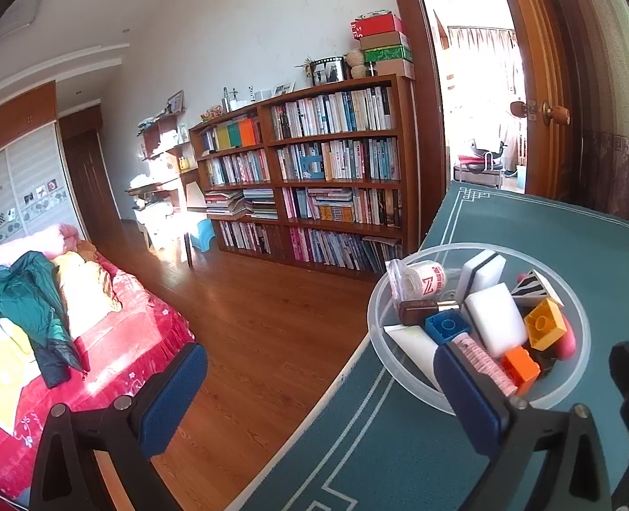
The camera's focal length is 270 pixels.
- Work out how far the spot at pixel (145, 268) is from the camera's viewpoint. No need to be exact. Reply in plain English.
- About 7 ft.
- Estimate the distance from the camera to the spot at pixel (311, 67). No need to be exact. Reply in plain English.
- Looks like 4 ft.
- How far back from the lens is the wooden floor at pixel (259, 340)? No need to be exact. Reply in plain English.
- That's 4 ft.
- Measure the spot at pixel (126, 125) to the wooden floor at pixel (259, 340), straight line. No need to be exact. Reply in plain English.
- Around 12 ft, point to point.
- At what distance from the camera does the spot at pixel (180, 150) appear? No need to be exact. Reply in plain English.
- The spot at pixel (180, 150) sits about 7 ft away.
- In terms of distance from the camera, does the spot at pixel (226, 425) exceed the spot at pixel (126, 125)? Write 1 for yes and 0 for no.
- 0
